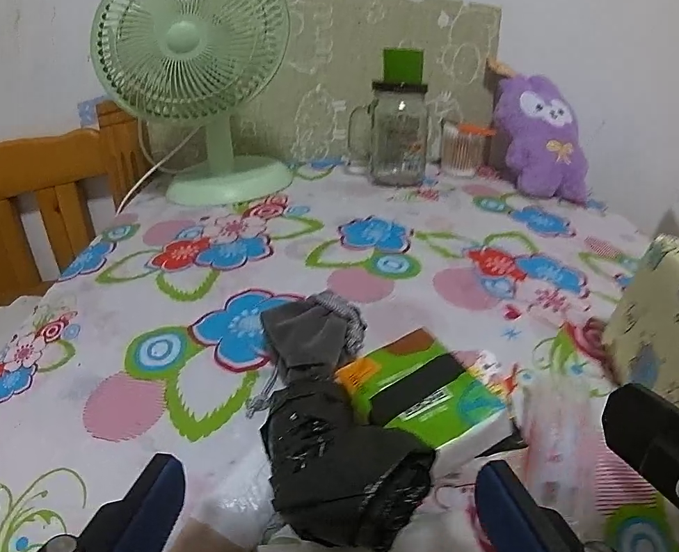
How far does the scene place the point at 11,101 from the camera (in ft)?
1.796

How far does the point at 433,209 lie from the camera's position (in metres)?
0.490

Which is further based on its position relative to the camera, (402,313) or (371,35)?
(371,35)

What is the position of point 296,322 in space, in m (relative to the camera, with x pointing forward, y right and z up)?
(0.239, -0.024, -0.026)

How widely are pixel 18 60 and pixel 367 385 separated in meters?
0.784

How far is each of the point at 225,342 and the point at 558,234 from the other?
381 mm

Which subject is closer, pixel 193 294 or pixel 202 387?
pixel 202 387

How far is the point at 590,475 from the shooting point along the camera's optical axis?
0.181 metres

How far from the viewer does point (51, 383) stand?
0.779 ft

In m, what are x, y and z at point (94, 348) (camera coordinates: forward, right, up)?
(0.270, -0.177, -0.047)

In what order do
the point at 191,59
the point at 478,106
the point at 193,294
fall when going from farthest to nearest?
the point at 478,106 → the point at 191,59 → the point at 193,294

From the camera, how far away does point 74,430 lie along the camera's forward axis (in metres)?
0.205

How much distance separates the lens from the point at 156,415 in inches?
8.63

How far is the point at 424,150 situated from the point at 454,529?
480mm

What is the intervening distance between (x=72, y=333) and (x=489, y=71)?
662 mm

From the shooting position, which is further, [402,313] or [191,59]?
[191,59]

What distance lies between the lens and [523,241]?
1.392 feet

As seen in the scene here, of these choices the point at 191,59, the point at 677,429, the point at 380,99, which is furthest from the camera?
the point at 380,99

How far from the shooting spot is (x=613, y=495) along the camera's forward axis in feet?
0.550

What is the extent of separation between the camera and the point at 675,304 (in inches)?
7.25

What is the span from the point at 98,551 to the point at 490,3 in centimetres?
75.2

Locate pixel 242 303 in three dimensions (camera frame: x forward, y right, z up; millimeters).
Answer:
(319, -73, -20)

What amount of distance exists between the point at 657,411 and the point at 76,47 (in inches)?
31.11
